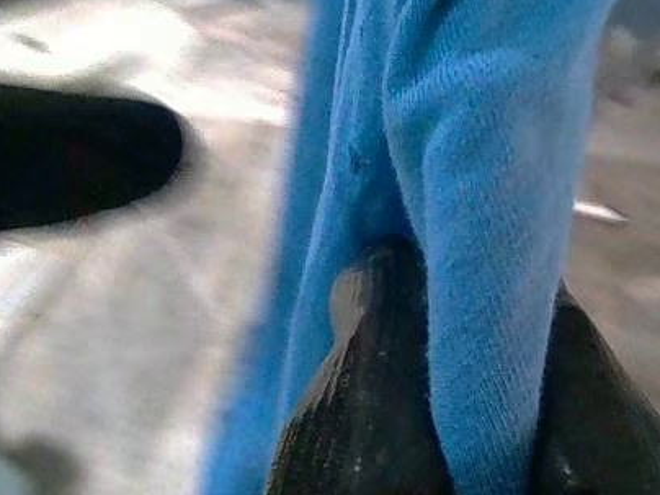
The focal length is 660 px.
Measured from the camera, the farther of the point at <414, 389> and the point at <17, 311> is the point at <17, 311>.
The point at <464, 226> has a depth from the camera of 2 inches.
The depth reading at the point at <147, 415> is 36 inches.
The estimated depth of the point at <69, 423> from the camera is 36 inches.
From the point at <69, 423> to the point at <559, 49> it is 37 inches.
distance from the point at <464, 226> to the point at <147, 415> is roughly 36 inches
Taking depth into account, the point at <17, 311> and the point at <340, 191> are 42 inches apart.
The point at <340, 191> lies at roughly 4 inches from the camera.
